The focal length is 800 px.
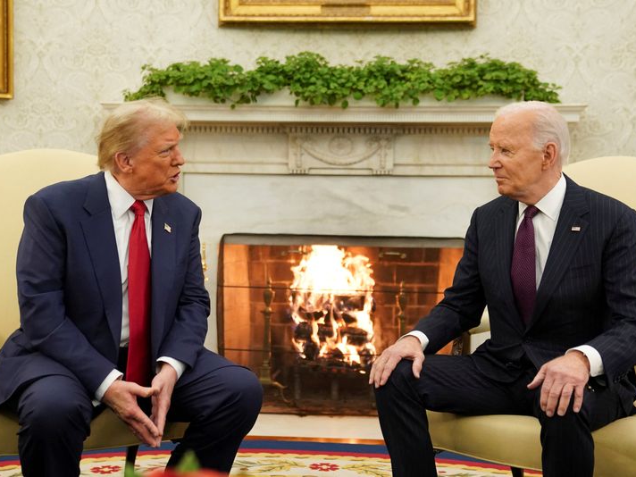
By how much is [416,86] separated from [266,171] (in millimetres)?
987

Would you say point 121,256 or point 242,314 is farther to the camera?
point 242,314

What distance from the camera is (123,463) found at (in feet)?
11.4

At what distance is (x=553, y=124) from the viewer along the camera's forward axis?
8.00 feet

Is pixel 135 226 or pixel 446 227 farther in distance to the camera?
pixel 446 227

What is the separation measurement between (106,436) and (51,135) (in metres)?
3.00

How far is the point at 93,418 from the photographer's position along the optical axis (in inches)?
88.5

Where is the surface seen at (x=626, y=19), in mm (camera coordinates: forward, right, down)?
(4452, 1725, -1226)

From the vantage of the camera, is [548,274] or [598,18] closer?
[548,274]

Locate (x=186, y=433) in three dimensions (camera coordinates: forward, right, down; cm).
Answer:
(233, -38, 56)

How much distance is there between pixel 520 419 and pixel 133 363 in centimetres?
112

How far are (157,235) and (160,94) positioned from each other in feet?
6.86

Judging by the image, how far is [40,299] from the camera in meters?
2.25

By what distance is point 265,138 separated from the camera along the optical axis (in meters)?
4.56

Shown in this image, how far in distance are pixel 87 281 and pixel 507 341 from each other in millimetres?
1258

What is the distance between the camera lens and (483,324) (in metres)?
2.79

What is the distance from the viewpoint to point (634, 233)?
2319 mm

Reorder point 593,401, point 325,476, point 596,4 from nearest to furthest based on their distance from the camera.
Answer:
point 593,401
point 325,476
point 596,4

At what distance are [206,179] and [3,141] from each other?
1.29m

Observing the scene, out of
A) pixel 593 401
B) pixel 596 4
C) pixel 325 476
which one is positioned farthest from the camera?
pixel 596 4

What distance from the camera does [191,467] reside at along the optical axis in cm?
102

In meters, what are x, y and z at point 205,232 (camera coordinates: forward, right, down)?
(4.64, -0.65, -0.03)

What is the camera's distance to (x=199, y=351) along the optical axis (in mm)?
2509
